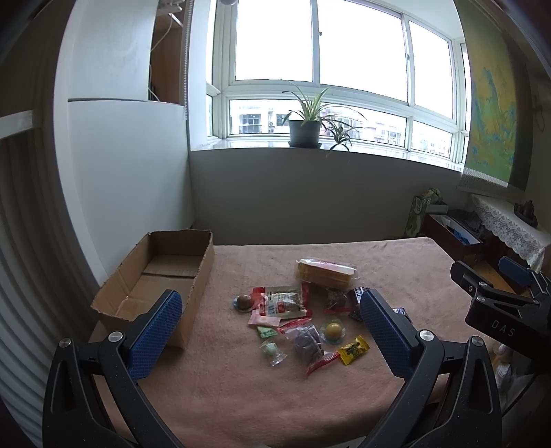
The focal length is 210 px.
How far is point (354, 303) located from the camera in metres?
0.320

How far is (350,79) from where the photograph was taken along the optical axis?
51.32 inches

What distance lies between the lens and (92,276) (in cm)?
28.5

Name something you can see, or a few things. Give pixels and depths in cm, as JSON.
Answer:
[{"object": "yellow ball sweet", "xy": [332, 331], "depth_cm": 28.1}, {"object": "white cabinet", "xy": [121, 155], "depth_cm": 37.7}, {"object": "red-and-white packet", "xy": [284, 303], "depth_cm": 34.0}, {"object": "empty cardboard box", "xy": [162, 279], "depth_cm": 38.9}, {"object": "yellow candy", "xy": [353, 350], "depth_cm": 25.3}, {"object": "pink towel-covered table", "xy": [241, 396], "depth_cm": 20.1}]

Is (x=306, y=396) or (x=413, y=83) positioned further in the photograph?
(x=413, y=83)

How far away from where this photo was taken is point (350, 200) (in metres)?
0.949

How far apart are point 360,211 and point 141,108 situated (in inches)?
38.82

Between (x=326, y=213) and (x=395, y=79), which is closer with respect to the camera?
(x=326, y=213)

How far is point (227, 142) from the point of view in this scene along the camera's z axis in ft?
4.616

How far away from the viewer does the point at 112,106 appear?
0.301 metres

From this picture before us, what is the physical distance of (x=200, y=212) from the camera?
94.8 centimetres

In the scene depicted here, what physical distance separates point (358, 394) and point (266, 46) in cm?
187.5

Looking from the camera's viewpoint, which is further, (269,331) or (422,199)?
(422,199)

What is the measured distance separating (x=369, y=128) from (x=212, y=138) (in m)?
1.242

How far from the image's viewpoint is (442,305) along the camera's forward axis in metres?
0.306

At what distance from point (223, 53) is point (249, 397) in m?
1.804

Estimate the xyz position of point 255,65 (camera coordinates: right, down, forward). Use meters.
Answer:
(-0.124, -1.231, 1.242)

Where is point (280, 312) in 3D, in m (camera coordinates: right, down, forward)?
(0.014, 0.135, 0.330)
